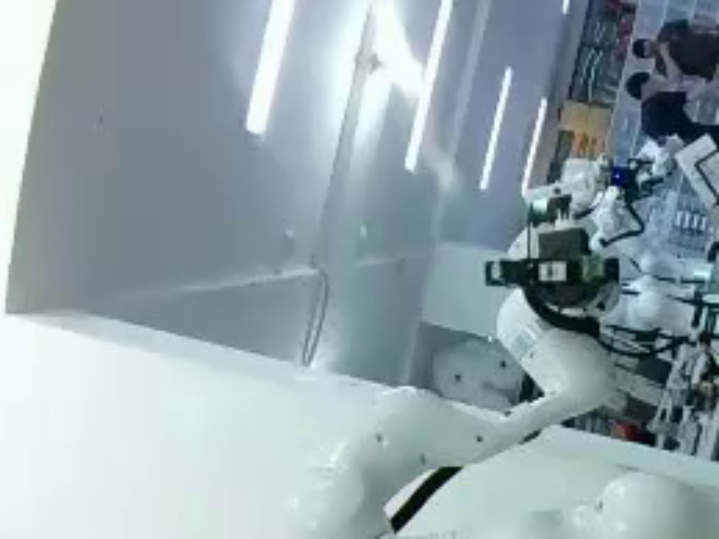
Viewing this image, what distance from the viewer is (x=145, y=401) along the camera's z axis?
214.9cm

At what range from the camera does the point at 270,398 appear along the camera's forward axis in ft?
6.711

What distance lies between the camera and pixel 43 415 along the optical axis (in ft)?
7.394

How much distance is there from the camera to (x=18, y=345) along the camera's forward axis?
2.300 meters

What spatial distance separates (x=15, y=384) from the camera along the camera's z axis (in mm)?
2294

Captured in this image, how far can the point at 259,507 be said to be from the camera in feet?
6.641

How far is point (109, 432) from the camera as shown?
2.177 m

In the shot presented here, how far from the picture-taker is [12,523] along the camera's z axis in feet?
7.434

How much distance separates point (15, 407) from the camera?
2.289 metres
